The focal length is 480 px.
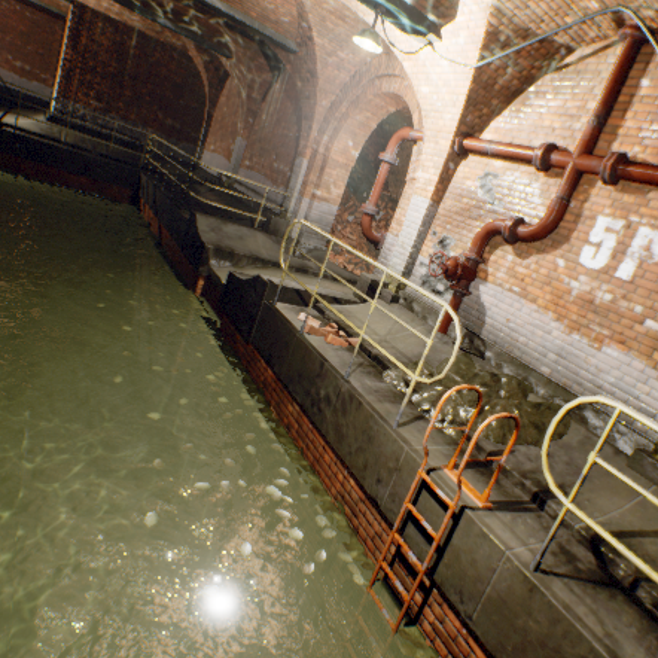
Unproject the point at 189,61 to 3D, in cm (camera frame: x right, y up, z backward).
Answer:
(-511, 1004, -1840)

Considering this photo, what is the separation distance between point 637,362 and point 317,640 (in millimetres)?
4516

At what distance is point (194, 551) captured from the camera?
804cm

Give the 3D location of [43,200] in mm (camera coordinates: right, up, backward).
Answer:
(-9074, 4171, -16404)

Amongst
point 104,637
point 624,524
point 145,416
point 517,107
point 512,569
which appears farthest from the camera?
point 145,416

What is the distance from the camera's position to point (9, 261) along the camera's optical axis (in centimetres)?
1672

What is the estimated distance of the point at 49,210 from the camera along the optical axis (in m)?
16.6

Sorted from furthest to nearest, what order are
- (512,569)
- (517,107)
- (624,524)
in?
(517,107), (624,524), (512,569)

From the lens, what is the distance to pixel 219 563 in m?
7.50

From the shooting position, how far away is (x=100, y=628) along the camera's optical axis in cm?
721

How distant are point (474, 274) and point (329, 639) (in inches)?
191

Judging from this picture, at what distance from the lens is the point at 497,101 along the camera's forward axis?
268 inches

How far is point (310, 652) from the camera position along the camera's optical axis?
206 inches

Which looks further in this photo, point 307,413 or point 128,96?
point 128,96

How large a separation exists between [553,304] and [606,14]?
3341mm

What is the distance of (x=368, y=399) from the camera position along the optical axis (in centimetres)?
503

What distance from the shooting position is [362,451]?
483 cm

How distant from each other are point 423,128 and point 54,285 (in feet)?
47.1

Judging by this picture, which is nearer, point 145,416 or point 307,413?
point 307,413

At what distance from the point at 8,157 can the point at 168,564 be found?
45.0ft

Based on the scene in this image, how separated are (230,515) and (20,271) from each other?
1354 cm

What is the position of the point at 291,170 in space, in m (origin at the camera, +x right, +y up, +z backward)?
(-0.93, 4.18, -12.65)
